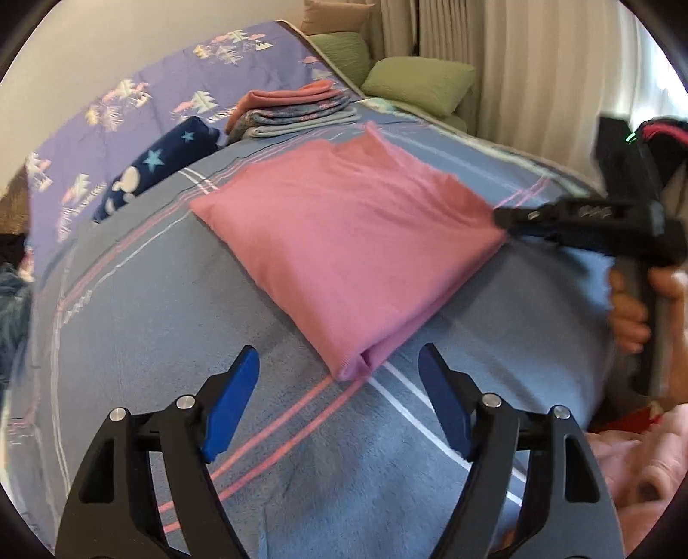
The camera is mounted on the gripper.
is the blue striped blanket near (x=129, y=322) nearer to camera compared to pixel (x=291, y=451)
No.
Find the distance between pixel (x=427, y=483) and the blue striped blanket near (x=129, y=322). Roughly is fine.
Around 0.25 metres.
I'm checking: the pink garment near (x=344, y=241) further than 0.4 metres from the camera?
No.
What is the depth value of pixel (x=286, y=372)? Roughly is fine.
Around 0.15 metres.
